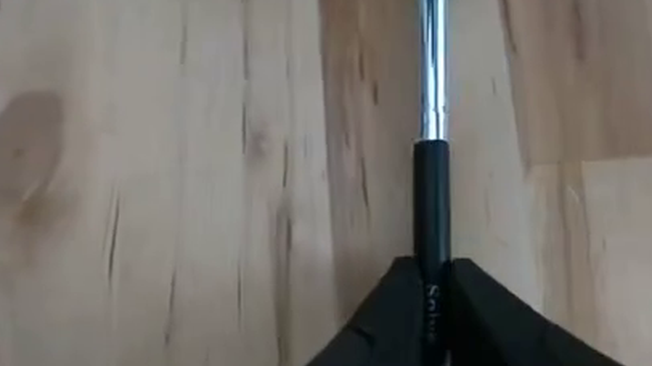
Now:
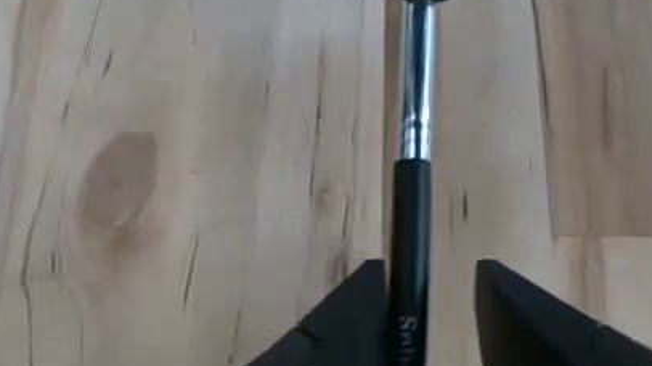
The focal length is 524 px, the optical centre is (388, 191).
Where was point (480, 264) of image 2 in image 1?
on the gripper
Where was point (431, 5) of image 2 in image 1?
moved
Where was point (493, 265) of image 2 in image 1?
on the gripper
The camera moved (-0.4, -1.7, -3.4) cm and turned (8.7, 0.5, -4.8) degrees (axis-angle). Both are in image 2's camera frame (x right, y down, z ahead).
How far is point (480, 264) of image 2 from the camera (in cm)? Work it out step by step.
In image 1: it moves with the camera, so can't triangulate
Estimated depth: about 10.5 cm
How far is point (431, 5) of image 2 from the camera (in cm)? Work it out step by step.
In image 1: it moved, so can't triangulate
Estimated depth: about 11.2 cm
